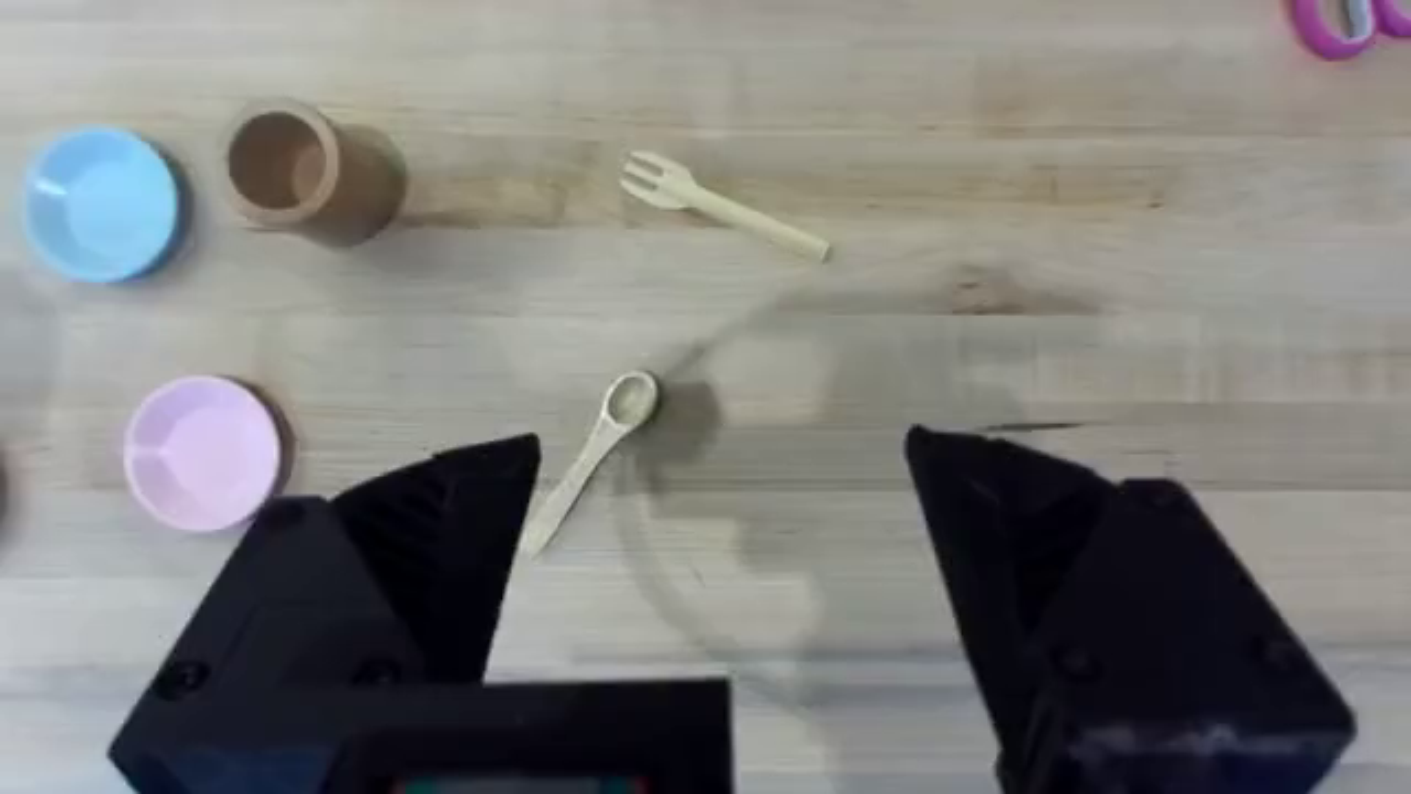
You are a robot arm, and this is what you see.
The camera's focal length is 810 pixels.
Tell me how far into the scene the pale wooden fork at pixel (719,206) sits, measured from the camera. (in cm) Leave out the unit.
41.3
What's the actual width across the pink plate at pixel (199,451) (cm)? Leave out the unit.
8.5
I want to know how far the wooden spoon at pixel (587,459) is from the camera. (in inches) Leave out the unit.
16.3
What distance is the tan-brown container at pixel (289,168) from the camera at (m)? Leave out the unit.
0.404
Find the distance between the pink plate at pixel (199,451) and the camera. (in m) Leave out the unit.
0.414
